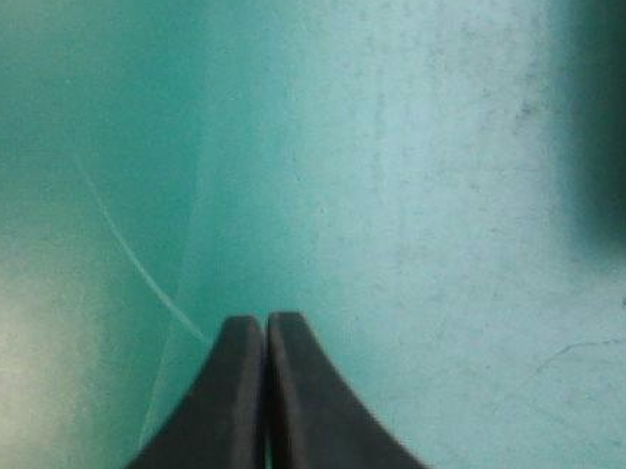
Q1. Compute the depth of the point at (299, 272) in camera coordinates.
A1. Approximately 11.2 in

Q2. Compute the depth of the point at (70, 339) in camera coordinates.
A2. Approximately 10.6 in

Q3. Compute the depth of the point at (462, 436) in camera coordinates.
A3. Approximately 11.2 in

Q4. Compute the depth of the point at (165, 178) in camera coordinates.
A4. Approximately 11.1 in

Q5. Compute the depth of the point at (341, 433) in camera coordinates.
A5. Approximately 3.3 in

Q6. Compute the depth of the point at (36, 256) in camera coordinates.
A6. Approximately 10.6 in

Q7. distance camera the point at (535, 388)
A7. Approximately 11.3 in

